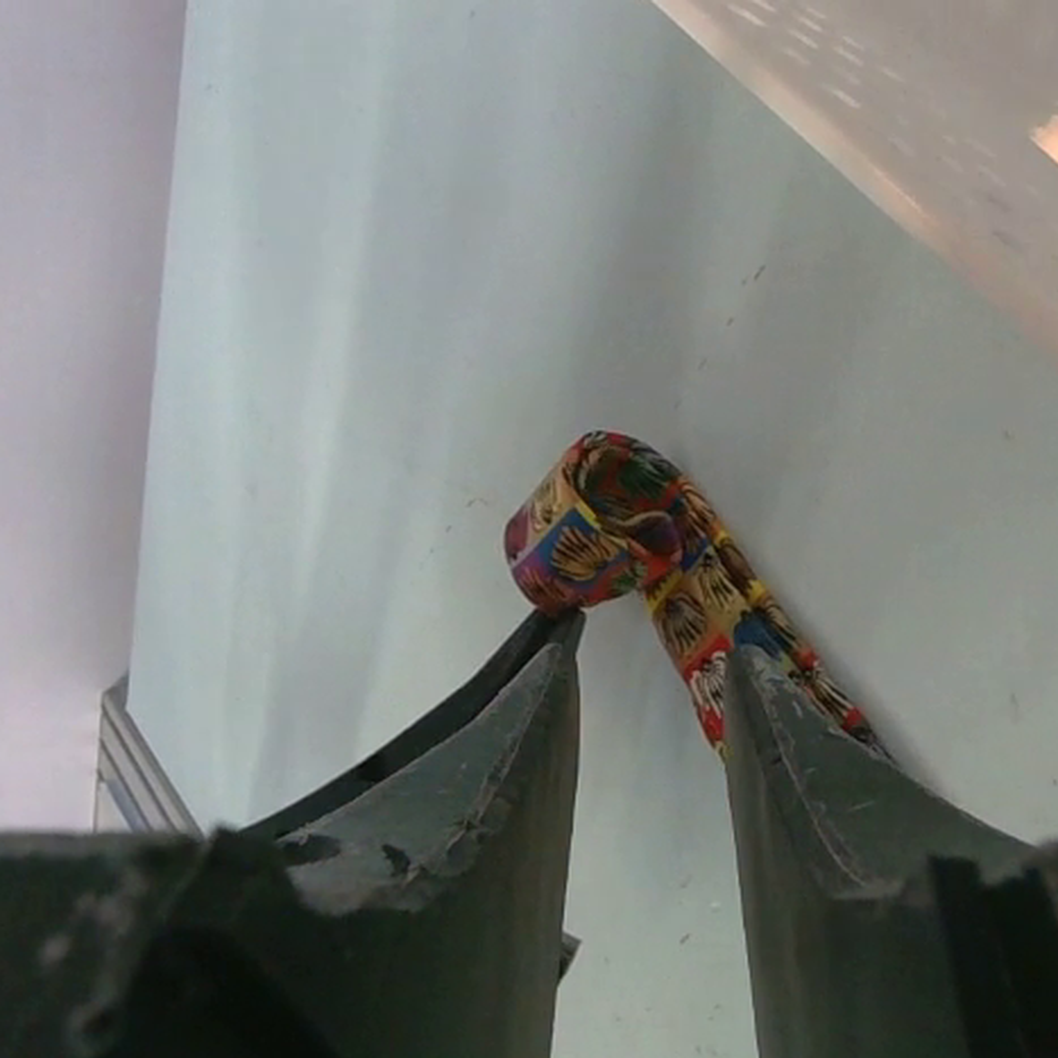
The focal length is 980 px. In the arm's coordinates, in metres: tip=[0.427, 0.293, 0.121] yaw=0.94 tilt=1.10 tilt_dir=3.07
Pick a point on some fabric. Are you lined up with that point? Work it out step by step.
Fabric: at (612, 531)
Where the gripper would land if lowered vertically: (1002, 610)
Error right in the image ≈ -0.099 m
Error up in the image ≈ 0.019 m
Image right, in the arm's axes = (cos(yaw), sin(yaw)) = (cos(0.94), sin(0.94)) = (0.590, 0.808)
Image up, in the arm's axes = (-sin(yaw), cos(yaw)) = (-0.808, 0.590)
Move = error right * image right + error up * image up = -0.099 * (0.590, 0.808) + 0.019 * (-0.808, 0.590) = (-0.074, -0.069) m
Target = tip + move = (0.427, 0.293) + (-0.074, -0.069) = (0.353, 0.224) m
Length of the move = sqrt((-0.074)^2 + (-0.069)^2) = 0.101 m
Lined up (within 0.02 m)? 0.101 >= 0.02, so no
